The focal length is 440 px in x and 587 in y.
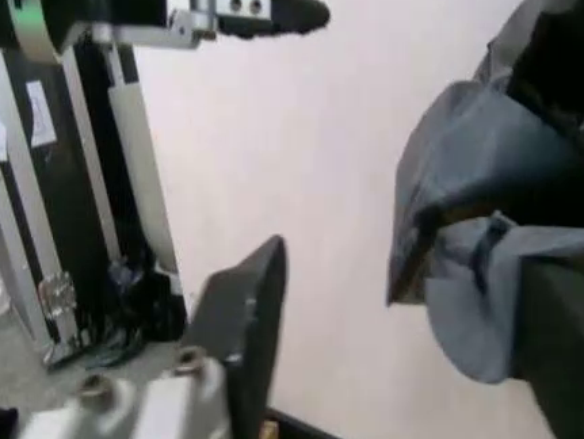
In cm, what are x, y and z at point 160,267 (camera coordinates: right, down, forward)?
(-36.4, 10.3, 128.4)

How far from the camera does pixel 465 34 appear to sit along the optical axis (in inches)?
16.43

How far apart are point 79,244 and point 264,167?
73.1 cm

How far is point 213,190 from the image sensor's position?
737mm

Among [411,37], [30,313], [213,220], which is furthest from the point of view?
[30,313]

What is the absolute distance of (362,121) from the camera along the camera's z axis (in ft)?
1.695

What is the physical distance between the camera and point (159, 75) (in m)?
0.765

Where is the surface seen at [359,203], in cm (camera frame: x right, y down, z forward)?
(8.5, -1.4, 54.4)

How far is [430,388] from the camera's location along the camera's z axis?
52.9 cm

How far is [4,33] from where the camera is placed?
0.216 metres

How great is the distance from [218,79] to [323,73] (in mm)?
193

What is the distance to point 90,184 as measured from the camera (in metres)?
1.184

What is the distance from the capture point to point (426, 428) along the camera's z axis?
1.794 ft

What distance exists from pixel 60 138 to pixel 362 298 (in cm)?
87.7

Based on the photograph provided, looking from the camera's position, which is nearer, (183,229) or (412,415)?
(412,415)

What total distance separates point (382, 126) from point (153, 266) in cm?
93.2

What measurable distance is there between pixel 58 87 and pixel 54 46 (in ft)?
3.328

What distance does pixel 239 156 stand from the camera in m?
0.677

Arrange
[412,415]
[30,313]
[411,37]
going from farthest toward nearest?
[30,313] → [412,415] → [411,37]

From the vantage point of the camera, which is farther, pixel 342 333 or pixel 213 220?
pixel 213 220

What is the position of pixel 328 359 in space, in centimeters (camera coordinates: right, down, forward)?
(5.5, 15.5, 64.3)

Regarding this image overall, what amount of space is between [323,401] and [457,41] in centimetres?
43.7

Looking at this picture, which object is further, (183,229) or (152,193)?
(152,193)
